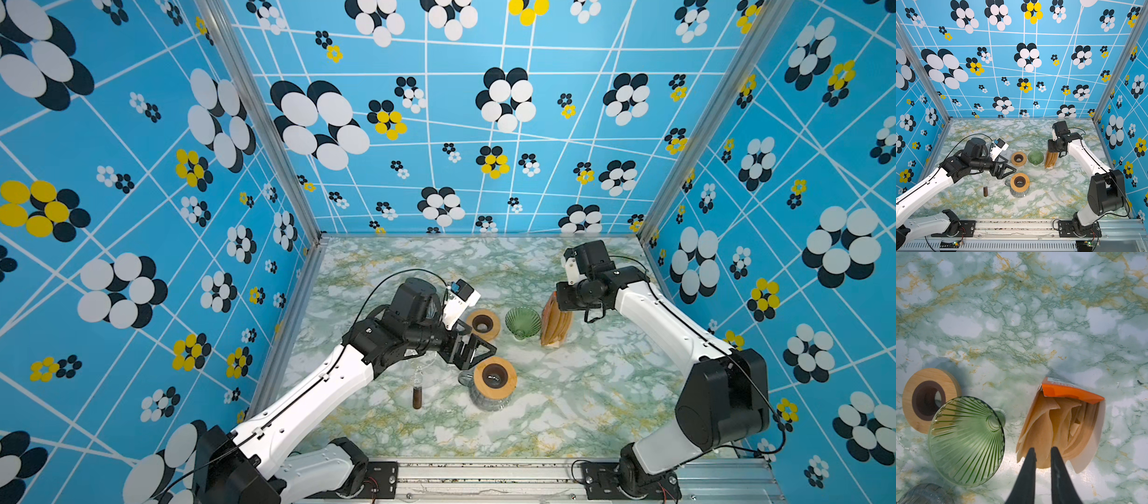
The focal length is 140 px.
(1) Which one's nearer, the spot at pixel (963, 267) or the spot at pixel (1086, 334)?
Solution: The spot at pixel (1086, 334).
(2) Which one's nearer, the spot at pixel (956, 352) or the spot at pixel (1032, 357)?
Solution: The spot at pixel (1032, 357).
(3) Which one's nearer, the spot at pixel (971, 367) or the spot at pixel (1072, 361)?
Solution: The spot at pixel (1072, 361).
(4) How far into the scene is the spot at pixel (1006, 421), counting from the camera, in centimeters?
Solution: 24.5 cm.
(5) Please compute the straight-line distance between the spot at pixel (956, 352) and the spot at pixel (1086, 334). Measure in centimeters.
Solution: 22.8 cm.
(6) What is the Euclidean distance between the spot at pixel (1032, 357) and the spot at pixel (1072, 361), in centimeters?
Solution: 6.5 cm.
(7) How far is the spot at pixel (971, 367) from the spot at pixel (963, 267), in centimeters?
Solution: 17.1 cm.
